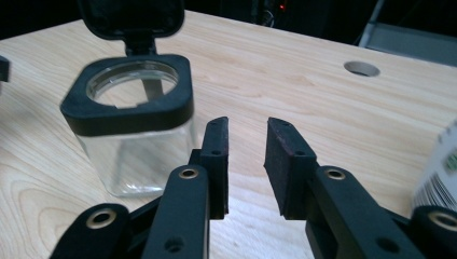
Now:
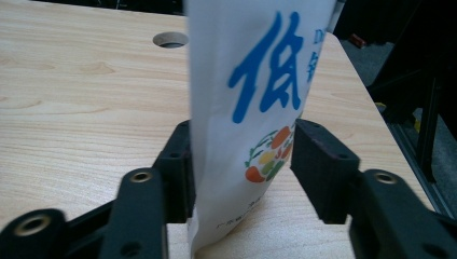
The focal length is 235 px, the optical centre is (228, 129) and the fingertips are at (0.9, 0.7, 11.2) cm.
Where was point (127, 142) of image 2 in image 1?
[334, 146]
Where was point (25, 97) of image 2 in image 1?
[249, 90]
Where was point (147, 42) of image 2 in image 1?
[339, 67]
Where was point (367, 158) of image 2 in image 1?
out of view
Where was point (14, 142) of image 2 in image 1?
[247, 120]
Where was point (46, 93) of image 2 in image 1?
[264, 90]
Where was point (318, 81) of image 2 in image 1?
out of view
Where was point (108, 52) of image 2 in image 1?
[306, 69]
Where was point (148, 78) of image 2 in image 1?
[345, 97]
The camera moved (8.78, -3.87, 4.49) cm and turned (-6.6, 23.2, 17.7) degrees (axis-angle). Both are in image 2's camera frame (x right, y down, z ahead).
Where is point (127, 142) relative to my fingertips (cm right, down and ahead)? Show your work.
Match in image 1: (334, 146)
Lens distortion: small
Without the rotation = (334, 146) rotated by (6.6, -23.2, -17.7) degrees = (230, 102)
Disparity in x = 230 - 127 = 103 px
Pixels from centre = 230 - 228 = 2 px
Depth = (focal length * move right - pixels from centre * move ahead) / disparity = (235 * 8.78 - 2 * 4.49) / 103 = (2063.3 - 8.98) / 103 = 2054.32 / 103 = 19.9 cm
Right of the camera = (x - centre x) * depth / focal length = (127 - 228) * 19.9 / 235 = -8.6 cm
Down from the camera = (y - centre y) * depth / focal length = (142 - 129) * 19.9 / 235 = 1.1 cm
From the fingertips = (right, down, depth) - fingertips = (-8.6, 1.1, 19.9) - (0.9, 0.7, 11.2) = (-9.5, 0.4, 8.7) cm
Between the fingers? no
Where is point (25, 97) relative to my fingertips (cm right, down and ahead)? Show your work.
Match in image 1: (249, 90)
Lens distortion: small
Without the rotation = (249, 90) rotated by (6.6, -23.2, -17.7) degrees = (133, 69)
Disparity in x = 133 - 25 = 108 px
Pixels from centre = 133 - 228 = -95 px
Depth = (focal length * move right - pixels from centre * move ahead) / disparity = (235 * 8.78 - (-95) * 4.49) / 108 = (2063.3 - (-426.55)) / 108 = 2489.85 / 108 = 23.1 cm
Right of the camera ~ -20.1 cm
Down from the camera ~ -3.2 cm
From the fingertips = (right, down, depth) - fingertips = (-20.1, -3.2, 23.1) - (0.9, 0.7, 11.2) = (-21.0, -3.9, 11.9) cm
Between the fingers? no
